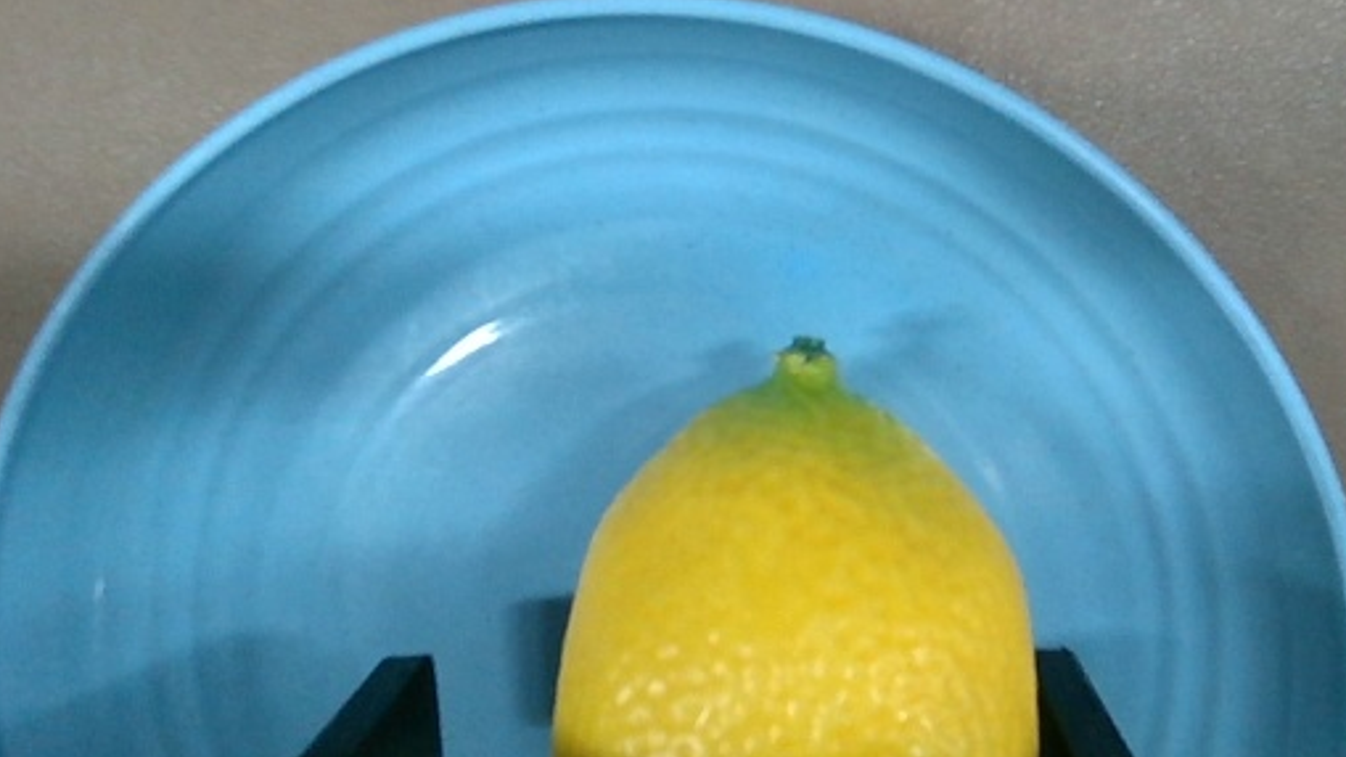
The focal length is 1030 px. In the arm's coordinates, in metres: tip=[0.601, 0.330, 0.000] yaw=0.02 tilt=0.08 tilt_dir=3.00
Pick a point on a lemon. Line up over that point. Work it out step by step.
Lemon: at (794, 649)
Where the gripper would land: (735, 658)
Offset right in the image ≈ 0.015 m
Offset up in the image ≈ 0.030 m
Image right, in the arm's axes = (cos(yaw), sin(yaw)) = (cos(0.02), sin(0.02)) = (1.000, 0.020)
Image up, in the arm's axes = (-sin(yaw), cos(yaw)) = (-0.020, 1.000)
Move = offset right · image right + offset up · image up = 0.015 · (1.000, 0.020) + 0.030 · (-0.020, 1.000) = (0.014, 0.030) m
Goal = tip + move = (0.601, 0.330) + (0.014, 0.030) = (0.615, 0.360) m
Length of the move = √(0.014² + 0.030²) = 0.033 m
Lined up to begin with (within 0.02 m)? 0.033 ≥ 0.02, so no
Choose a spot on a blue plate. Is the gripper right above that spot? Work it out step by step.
Blue plate: at (239, 345)
Where the gripper would land: (735, 658)
Offset right in the image ≈ -0.070 m
Offset up in the image ≈ 0.054 m
Image right, in the arm's axes = (cos(yaw), sin(yaw)) = (cos(0.02), sin(0.02)) = (1.000, 0.020)
Image up, in the arm's axes = (-sin(yaw), cos(yaw)) = (-0.020, 1.000)
Move = offset right · image right + offset up · image up = -0.070 · (1.000, 0.020) + 0.054 · (-0.020, 1.000) = (-0.071, 0.053) m
Goal = tip + move = (0.601, 0.330) + (-0.071, 0.053) = (0.530, 0.383) m
Length of the move = √((-0.071)² + 0.053²) = 0.089 m
Lined up (within 0.02 m)? 0.089 ≥ 0.02, so no
